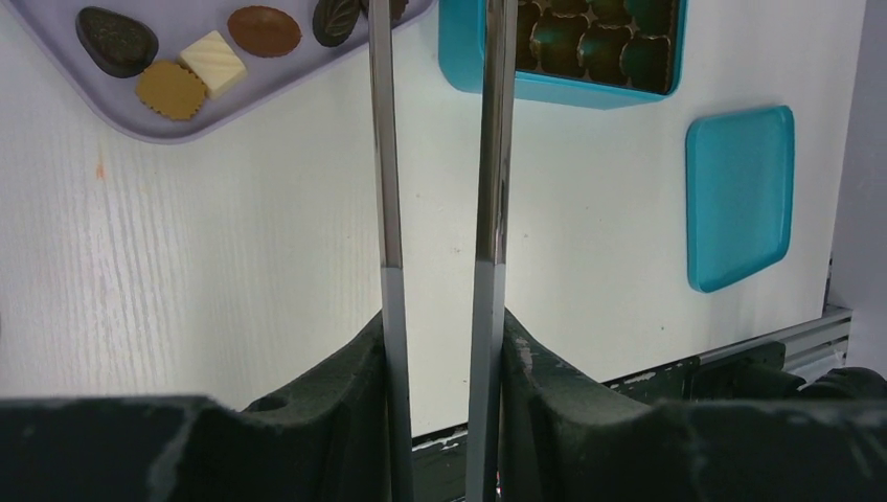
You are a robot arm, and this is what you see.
(1) What side-to-side motion aligns the claw with the chocolate at pixel (118, 41)?
1) 6.1 in to the left
2) 6.1 in to the right
Solution: 1
(2) In which direction and by how much should the end effector translate sideways to align with the lilac tray at pixel (180, 20)?
1) 5.5 in to the left
2) 5.5 in to the right
Solution: 1
(3) teleop check: sideways distance from claw to the teal box at pixel (562, 93)?
1) 3.3 in to the left
2) 3.3 in to the right
Solution: 2
